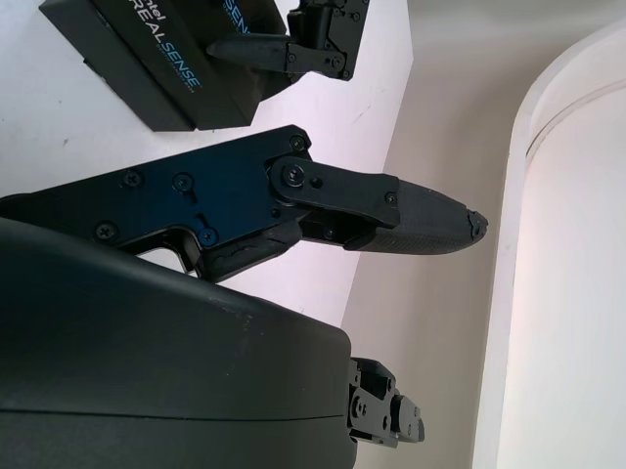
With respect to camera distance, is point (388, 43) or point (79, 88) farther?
point (388, 43)

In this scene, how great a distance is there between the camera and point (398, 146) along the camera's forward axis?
0.795 metres

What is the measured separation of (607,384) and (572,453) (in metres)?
0.106

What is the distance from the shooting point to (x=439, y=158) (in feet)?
2.493

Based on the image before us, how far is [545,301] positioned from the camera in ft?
1.928

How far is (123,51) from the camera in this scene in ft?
0.637

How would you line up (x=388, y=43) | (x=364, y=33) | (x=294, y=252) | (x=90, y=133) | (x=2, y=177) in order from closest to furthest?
1. (x=2, y=177)
2. (x=90, y=133)
3. (x=294, y=252)
4. (x=364, y=33)
5. (x=388, y=43)

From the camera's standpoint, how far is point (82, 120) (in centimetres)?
21.3

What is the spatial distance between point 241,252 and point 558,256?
0.656 metres

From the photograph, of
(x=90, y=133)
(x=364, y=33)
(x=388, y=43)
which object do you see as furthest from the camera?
(x=388, y=43)

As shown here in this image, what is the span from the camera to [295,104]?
427 mm

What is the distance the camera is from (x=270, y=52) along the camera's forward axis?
221mm

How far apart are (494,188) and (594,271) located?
0.690 ft

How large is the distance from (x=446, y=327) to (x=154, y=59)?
1.866 ft

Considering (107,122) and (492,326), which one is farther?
(492,326)

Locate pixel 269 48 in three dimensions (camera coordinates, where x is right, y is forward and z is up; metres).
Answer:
(-0.030, 0.220, 0.108)

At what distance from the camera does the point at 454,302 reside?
0.637m

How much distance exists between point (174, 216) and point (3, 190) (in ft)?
0.529

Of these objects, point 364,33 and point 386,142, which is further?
point 386,142

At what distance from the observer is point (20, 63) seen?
7.21 inches

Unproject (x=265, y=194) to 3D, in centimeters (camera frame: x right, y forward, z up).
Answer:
(-1.3, 8.9, 0.9)

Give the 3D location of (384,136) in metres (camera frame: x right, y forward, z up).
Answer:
(0.125, 0.755, 0.196)

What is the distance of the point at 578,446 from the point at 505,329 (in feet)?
0.681
